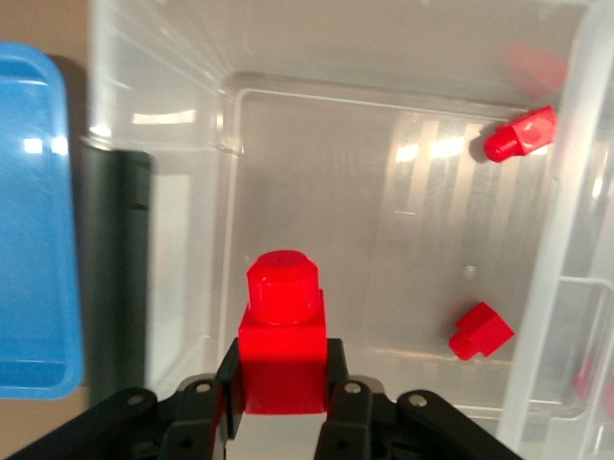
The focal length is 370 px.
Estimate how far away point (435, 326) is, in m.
0.390
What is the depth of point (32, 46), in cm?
33.6
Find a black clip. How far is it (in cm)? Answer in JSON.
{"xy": [114, 268], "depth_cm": 19.5}
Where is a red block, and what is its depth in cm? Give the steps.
Position in the image: (282, 331)
Edge pixels: (282, 250), (282, 414)
Apparent span = 414 - 250 = 164 px
Physical span ~ 6.1 cm
Depth = focal length * physical span / apparent span = 370 * 6.1 / 164 = 13.8 cm
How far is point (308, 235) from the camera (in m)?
0.370
